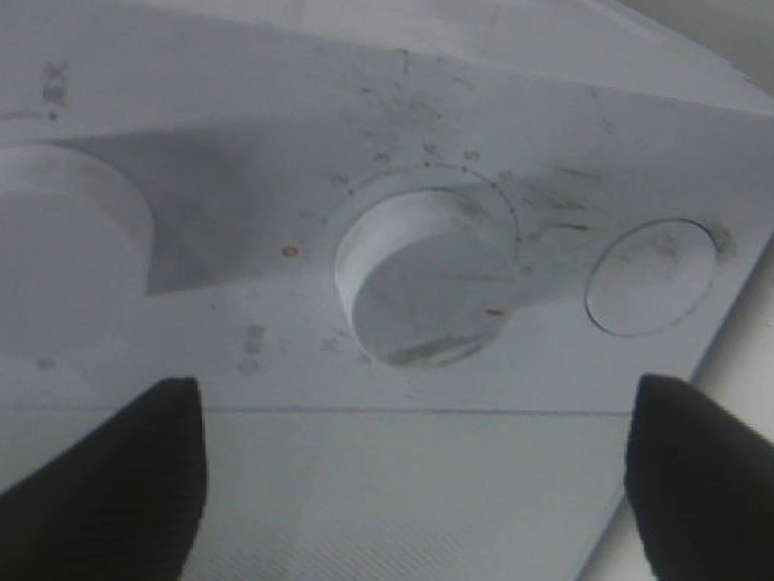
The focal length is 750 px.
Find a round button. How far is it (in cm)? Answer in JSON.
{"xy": [656, 277], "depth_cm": 18.7}
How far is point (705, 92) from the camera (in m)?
0.175
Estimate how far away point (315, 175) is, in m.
0.150
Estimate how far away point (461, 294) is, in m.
0.153
